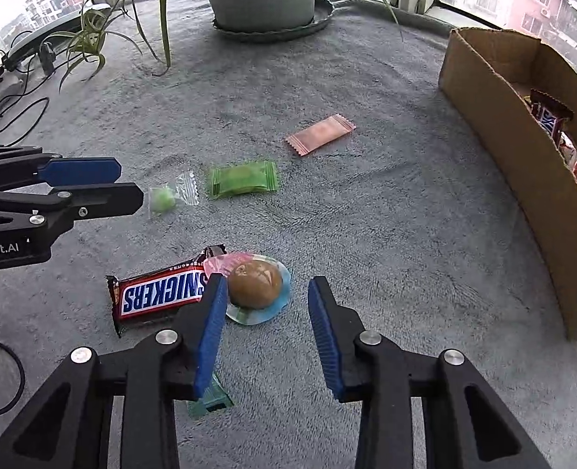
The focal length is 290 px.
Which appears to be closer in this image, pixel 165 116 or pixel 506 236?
pixel 506 236

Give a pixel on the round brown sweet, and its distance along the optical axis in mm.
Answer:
(256, 283), 144 mm

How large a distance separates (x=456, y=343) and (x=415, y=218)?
80 mm

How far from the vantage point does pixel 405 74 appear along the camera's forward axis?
0.23 metres

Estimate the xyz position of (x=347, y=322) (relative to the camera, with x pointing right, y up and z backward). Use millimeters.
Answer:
(20, -29, -92)

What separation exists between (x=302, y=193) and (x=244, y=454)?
159 mm

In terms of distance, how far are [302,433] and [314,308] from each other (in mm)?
77

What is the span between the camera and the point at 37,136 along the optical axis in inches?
9.80

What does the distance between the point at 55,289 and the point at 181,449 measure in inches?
5.84

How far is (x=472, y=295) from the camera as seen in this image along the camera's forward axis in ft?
0.47

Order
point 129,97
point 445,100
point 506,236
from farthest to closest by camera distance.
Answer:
point 129,97
point 445,100
point 506,236

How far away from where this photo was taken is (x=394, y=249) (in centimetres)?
16.0

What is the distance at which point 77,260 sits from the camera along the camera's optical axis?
0.17 m

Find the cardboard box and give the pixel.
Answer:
(542, 195)

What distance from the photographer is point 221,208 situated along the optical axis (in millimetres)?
180

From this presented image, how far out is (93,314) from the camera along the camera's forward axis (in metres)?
0.15

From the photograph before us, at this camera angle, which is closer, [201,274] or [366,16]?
[201,274]

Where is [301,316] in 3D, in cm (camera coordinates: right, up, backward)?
(0.7, -4.4, -14.9)

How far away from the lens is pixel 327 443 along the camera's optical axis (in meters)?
0.12
